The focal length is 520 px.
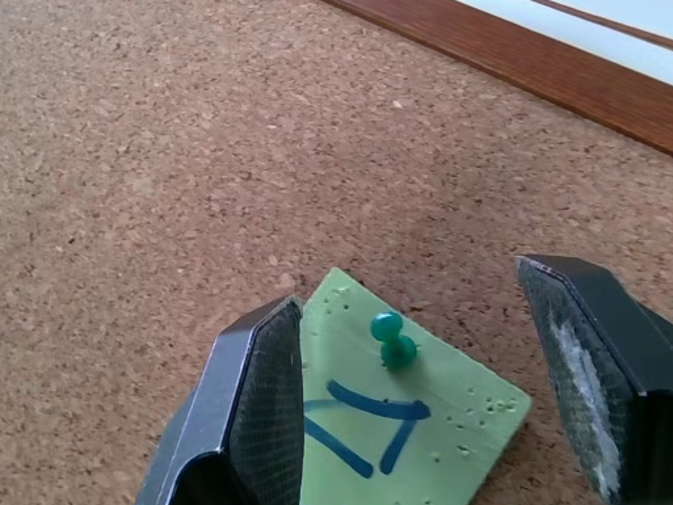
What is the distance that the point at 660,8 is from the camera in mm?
161

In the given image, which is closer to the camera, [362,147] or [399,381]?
[399,381]

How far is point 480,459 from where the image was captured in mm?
105

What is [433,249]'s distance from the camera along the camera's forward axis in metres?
0.129

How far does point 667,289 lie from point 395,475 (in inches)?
2.96

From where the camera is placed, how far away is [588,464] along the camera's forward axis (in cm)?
7.4

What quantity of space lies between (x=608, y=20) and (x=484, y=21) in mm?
38

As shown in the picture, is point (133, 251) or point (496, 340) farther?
point (133, 251)

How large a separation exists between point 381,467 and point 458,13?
0.135 meters

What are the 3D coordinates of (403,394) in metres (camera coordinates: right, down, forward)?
(0.015, 0.031, 0.113)

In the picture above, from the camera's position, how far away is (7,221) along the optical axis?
149 mm

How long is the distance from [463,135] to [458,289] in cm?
4.5

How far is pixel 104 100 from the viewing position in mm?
165

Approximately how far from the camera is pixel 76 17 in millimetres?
185

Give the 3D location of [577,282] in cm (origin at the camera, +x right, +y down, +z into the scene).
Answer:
(3.7, 0.5, 7.9)

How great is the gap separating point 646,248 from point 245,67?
124 mm

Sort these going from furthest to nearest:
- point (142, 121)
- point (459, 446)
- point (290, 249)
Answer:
1. point (142, 121)
2. point (290, 249)
3. point (459, 446)

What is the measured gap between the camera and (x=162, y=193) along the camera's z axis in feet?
0.481

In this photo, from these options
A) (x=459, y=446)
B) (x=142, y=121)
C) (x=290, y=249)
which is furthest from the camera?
(x=142, y=121)

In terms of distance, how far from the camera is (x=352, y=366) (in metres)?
0.117

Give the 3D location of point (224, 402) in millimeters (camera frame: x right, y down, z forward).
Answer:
(-15, 20, 70)

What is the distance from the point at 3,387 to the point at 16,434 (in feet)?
0.043
